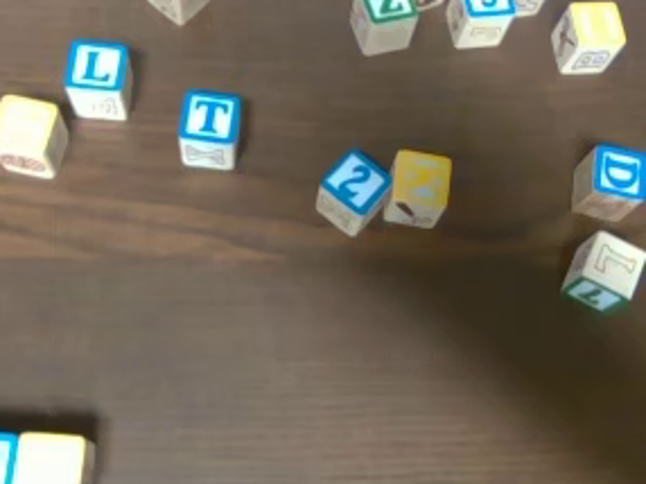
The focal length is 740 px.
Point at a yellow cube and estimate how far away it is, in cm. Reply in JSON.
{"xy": [28, 132], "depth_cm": 38.4}
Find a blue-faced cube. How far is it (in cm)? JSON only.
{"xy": [358, 182], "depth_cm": 39.5}
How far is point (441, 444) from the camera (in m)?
0.393
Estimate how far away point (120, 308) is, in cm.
39.5
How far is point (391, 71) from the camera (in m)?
0.452
